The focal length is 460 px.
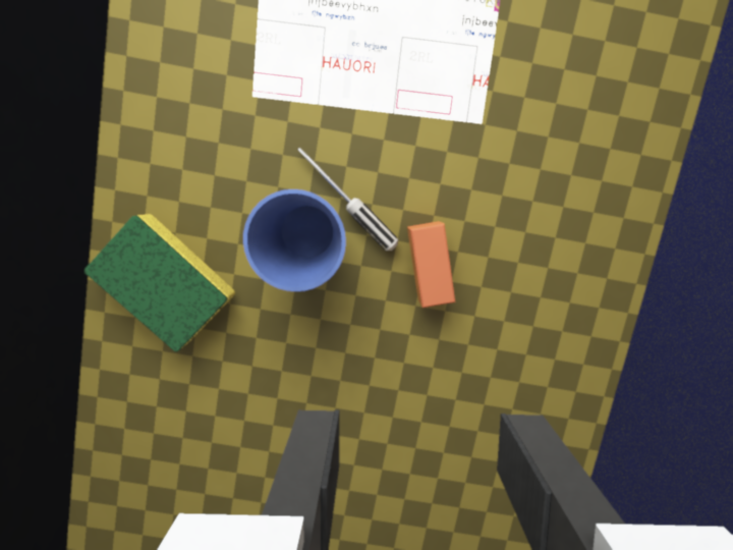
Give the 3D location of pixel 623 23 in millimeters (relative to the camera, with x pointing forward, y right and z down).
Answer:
(412, 229, -223)

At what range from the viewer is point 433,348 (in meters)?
0.46

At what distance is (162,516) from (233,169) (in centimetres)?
37.2

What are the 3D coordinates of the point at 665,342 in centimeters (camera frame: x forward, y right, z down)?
(145.6, 93.9, 21.3)

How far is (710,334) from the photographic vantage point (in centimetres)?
145.3

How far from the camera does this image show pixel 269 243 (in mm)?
401

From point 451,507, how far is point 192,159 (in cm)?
44.0

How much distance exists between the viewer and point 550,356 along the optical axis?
466 millimetres

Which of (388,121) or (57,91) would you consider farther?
(57,91)

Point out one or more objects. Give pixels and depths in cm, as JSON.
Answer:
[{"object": "cup", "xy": [294, 239], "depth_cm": 43.9}, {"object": "screwdriver", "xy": [362, 214], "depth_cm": 42.4}, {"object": "sponge", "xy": [159, 280], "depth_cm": 41.5}, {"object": "block", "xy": [431, 264], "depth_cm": 41.5}]

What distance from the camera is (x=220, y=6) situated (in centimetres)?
40.6

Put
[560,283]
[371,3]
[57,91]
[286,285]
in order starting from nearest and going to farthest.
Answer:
[286,285] < [371,3] < [560,283] < [57,91]

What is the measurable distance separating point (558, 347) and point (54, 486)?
1.11 m

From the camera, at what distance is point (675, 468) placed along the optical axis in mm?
1533

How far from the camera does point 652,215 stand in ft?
1.45

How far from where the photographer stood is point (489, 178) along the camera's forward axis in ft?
1.43

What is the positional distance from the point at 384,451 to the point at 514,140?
1.099 feet

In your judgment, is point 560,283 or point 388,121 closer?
point 388,121
